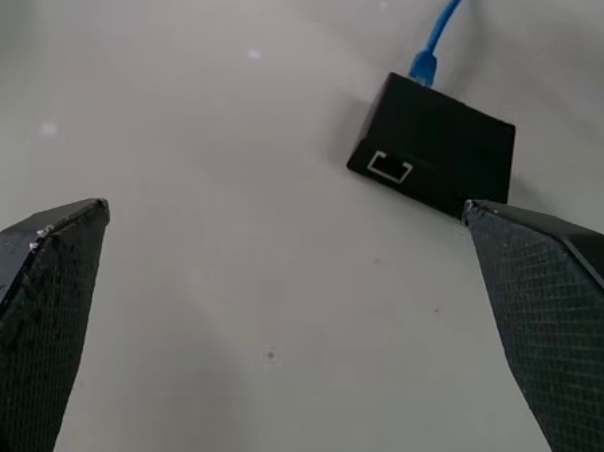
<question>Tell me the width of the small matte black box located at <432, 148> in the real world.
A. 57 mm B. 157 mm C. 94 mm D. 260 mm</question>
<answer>A</answer>
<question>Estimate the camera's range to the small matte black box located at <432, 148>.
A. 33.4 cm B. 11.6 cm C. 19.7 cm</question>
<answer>C</answer>
